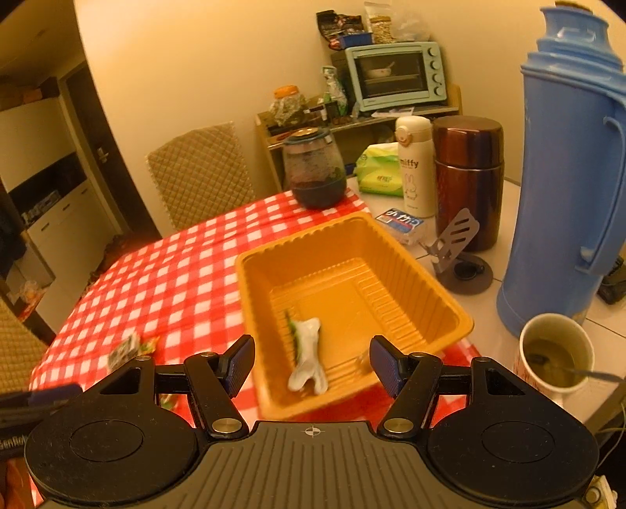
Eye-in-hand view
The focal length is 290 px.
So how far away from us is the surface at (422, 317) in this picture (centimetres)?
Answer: About 32.0 centimetres
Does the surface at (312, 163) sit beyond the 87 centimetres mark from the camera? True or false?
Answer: False
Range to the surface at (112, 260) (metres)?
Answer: About 2.423 metres
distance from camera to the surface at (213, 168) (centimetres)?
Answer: About 118.4 centimetres
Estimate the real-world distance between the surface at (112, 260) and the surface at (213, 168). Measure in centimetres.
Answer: About 200.9 centimetres
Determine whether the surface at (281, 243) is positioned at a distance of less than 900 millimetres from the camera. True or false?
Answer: True
